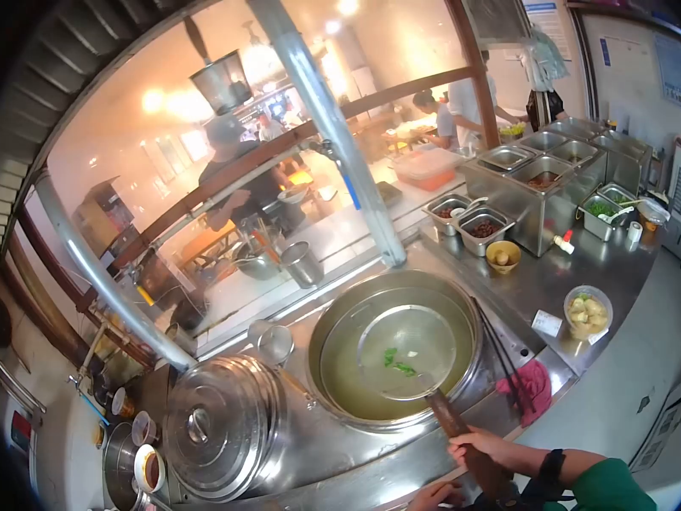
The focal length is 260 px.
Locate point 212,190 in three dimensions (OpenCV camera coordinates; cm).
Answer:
(-43.9, -22.4, 80.1)

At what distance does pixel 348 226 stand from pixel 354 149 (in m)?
0.80

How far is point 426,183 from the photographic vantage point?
3.877 feet

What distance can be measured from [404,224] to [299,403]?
2.716ft

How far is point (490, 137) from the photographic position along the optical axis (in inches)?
41.98

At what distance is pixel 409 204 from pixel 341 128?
60.1 centimetres

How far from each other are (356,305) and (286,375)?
333 millimetres

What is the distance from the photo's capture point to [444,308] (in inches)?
28.40

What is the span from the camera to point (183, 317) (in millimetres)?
1077

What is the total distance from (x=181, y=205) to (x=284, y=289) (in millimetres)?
580

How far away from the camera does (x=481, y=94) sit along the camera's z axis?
96.0 centimetres

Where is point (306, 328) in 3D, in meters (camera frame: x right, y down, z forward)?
(-0.128, 0.267, 0.929)

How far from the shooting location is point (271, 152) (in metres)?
0.81

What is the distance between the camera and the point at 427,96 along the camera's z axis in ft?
7.20

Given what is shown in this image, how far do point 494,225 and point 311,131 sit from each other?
708 millimetres

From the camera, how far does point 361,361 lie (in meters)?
0.65

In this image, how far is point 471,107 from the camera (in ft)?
4.87

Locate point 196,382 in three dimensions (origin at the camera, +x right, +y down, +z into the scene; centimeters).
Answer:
(-53.2, 44.8, 76.7)
